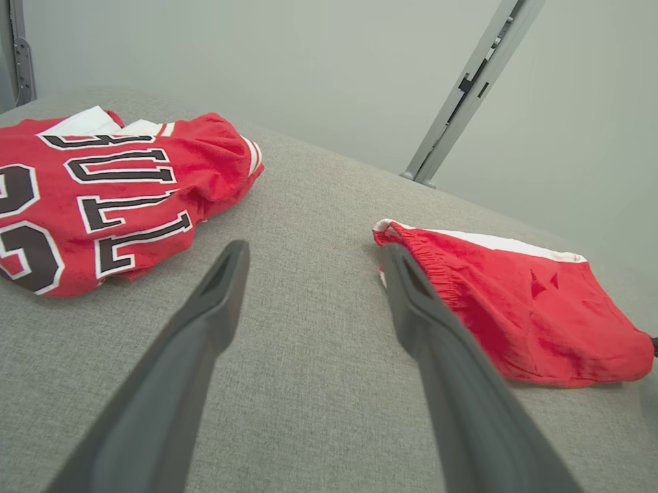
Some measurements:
Depth comparison of the garment at pixel 518,315 and point 476,446: the farther is the garment at pixel 518,315.
From the viewpoint of this photo, point 554,376 is 26.9 centimeters away.
Point 588,412 lies at a distance from the garment at pixel 518,315 of about 11.4 centimeters.
